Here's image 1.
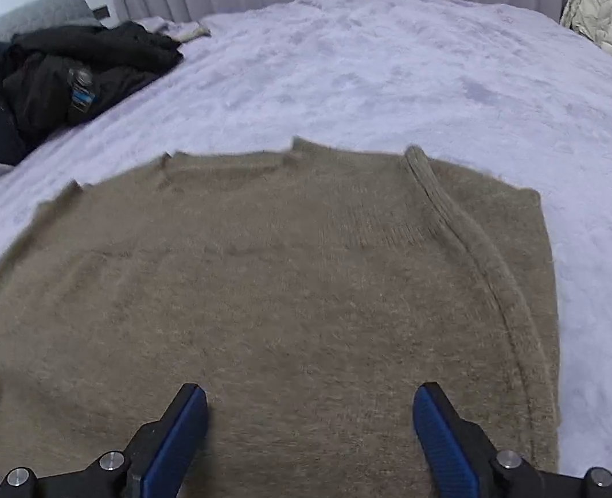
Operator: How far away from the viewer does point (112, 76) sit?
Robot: approx. 53.1 centimeters
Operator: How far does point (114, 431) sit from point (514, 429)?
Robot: approx. 16.7 centimeters
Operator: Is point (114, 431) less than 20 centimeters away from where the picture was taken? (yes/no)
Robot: yes
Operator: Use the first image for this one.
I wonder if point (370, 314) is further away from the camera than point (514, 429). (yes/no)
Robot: yes
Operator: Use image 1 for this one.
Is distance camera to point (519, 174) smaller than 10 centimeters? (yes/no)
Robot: no
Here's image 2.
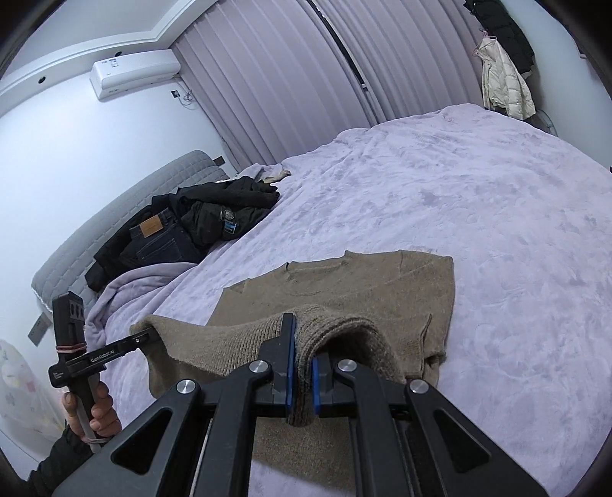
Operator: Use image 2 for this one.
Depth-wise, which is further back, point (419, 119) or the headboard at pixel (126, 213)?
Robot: the headboard at pixel (126, 213)
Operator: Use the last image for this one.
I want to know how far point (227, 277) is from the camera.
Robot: approx. 61.9 centimeters
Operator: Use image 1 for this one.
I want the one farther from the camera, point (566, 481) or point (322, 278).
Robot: point (322, 278)
